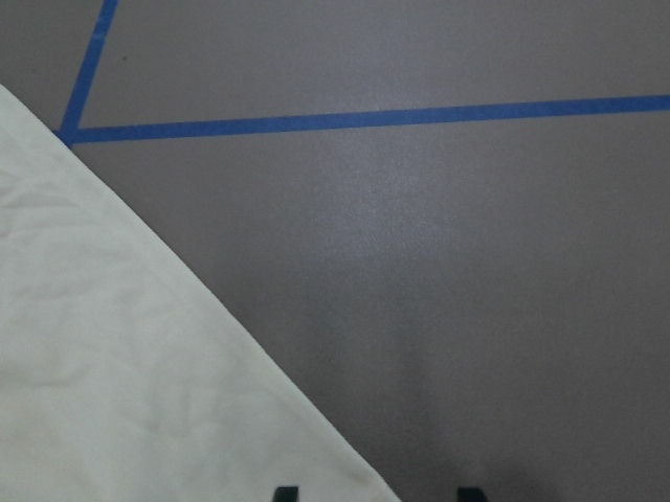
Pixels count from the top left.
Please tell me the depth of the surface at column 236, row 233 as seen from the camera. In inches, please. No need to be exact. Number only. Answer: 9
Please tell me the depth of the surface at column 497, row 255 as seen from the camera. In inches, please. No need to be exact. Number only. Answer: 8
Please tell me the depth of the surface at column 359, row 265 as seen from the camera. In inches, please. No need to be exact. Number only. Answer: 8
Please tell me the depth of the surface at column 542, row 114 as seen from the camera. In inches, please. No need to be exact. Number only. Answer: 10
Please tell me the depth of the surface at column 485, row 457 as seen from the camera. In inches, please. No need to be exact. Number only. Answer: 7
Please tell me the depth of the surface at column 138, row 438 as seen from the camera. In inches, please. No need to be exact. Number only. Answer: 7
